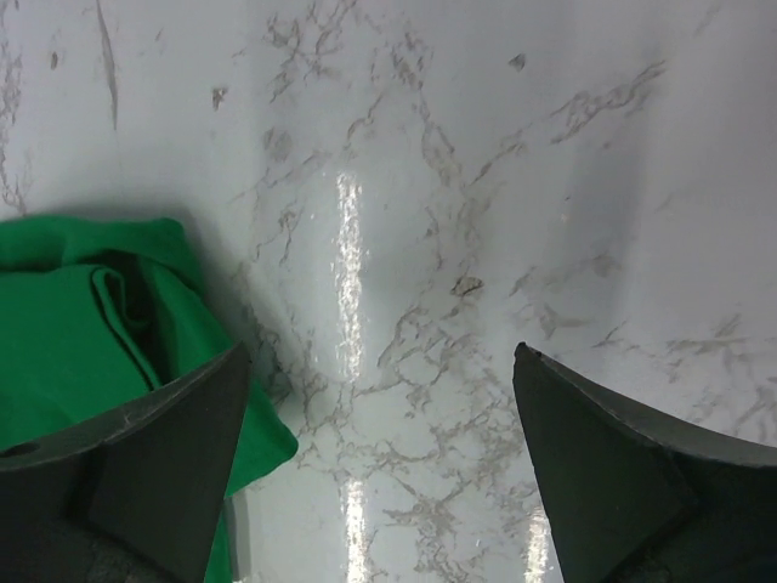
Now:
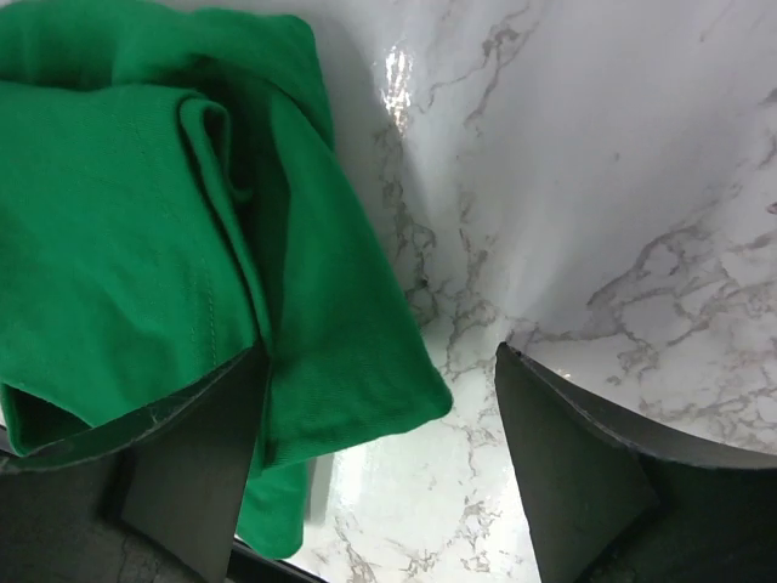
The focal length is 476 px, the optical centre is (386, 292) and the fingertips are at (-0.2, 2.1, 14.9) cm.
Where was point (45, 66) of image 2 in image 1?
[18, 260]
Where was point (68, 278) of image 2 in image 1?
[31, 400]
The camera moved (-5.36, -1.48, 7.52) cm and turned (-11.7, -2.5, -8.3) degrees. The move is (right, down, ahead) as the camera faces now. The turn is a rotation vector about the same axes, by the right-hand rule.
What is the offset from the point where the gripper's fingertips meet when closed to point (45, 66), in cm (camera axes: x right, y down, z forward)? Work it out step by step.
Same point in image 1: (18, 260)
Lens distortion: small
Corrected for the turn = (18, 260) rotated by (11.7, 2.5, 8.3) degrees = (50, 110)
Disparity in y = 110 - 66 = 44 px
Pixels from centre = 110 - 292 = -182 px
Depth = (focal length · move down - pixels from centre · move ahead) / disparity = (476 · (-1.48) - (-182) · 7.52) / 44 = (-704.48 - (-1368.64)) / 44 = 664.16 / 44 = 15.1 cm
Right of the camera ≈ -11.0 cm
Down from the camera ≈ -7.3 cm
Offset = (right, down, depth) - fingertips = (-11.0, -7.3, 15.1) - (-0.2, 2.1, 14.9) = (-10.8, -9.4, 0.2) cm
Would closing now pinch that exact spot? no
